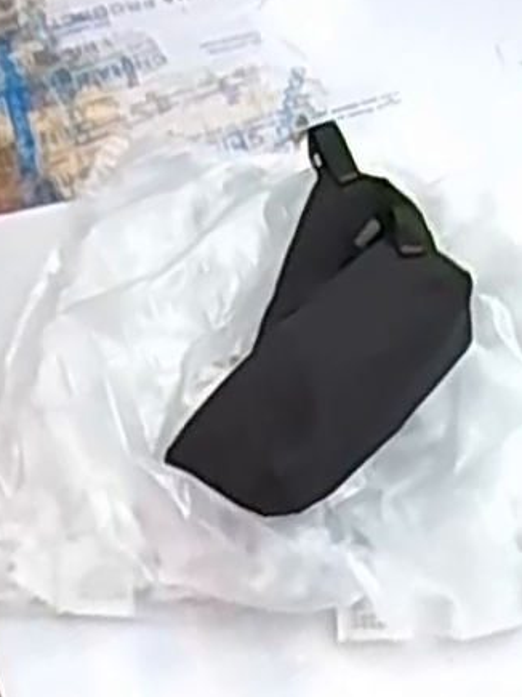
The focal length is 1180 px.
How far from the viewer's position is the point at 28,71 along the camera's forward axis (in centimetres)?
96.9

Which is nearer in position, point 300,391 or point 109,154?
point 300,391

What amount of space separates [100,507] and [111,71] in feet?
1.45

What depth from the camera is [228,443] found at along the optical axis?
62.1 cm

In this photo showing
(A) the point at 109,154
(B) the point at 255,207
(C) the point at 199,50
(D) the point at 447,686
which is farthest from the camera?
(C) the point at 199,50

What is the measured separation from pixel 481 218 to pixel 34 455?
0.998 feet

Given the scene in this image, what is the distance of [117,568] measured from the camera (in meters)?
0.64

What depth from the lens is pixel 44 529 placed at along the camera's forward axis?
2.124 ft

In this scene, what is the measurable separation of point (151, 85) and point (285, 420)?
1.368ft

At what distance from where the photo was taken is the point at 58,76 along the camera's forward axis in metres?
0.96

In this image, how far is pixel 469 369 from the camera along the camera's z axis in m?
0.67

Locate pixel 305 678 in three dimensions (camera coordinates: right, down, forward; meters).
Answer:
(0.023, 0.172, 0.602)

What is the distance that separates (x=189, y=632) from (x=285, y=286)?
0.21m

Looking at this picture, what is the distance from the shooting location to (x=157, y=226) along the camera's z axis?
2.482ft

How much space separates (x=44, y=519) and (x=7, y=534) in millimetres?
22

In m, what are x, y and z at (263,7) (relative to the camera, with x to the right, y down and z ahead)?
(0.003, -0.283, 1.020)

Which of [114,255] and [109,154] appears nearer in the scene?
[114,255]

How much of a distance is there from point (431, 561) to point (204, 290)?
20.0cm

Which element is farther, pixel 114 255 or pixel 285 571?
pixel 114 255

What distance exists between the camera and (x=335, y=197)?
750 millimetres

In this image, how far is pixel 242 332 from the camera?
689 mm

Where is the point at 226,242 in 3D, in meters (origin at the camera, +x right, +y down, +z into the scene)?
(-0.020, -0.061, 0.704)

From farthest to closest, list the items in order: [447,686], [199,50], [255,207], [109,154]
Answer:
[199,50] → [109,154] → [255,207] → [447,686]
